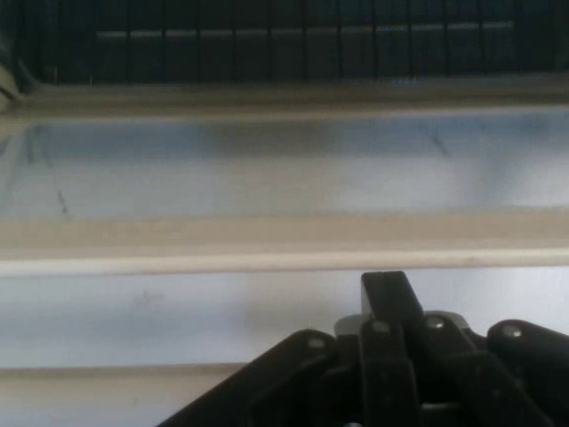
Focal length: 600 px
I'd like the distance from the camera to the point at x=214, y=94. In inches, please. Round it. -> 16 inches
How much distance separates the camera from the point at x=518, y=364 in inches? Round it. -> 5 inches
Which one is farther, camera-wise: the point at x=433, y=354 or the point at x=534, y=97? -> The point at x=534, y=97
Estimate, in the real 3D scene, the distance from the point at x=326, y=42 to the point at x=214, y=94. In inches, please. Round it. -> 3 inches
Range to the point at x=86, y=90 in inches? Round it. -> 16 inches
